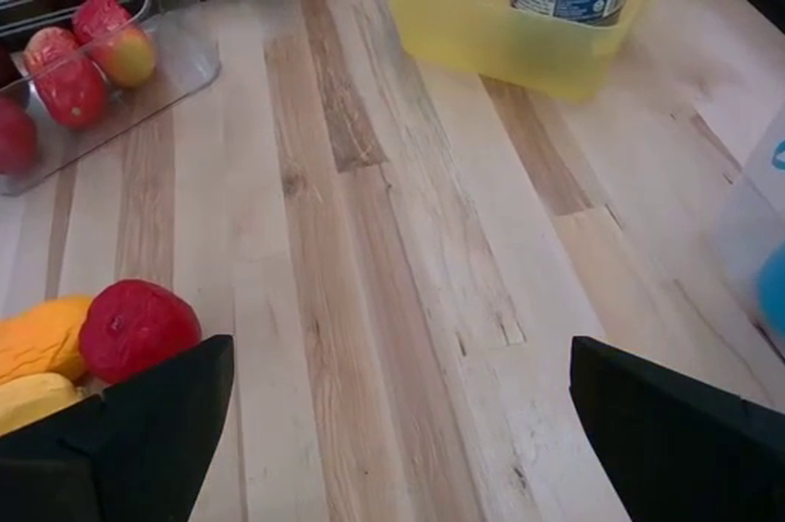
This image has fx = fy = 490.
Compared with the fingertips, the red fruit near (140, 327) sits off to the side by 13.2 cm left.
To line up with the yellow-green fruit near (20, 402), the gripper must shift left.
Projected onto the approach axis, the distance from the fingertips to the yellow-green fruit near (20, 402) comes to 12.8 cm.
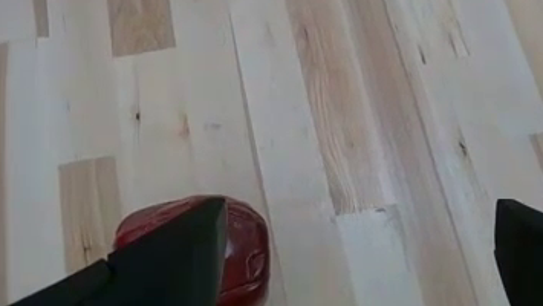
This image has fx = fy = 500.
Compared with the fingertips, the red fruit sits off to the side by 4.8 cm left.
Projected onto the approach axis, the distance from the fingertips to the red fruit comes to 11.9 cm.
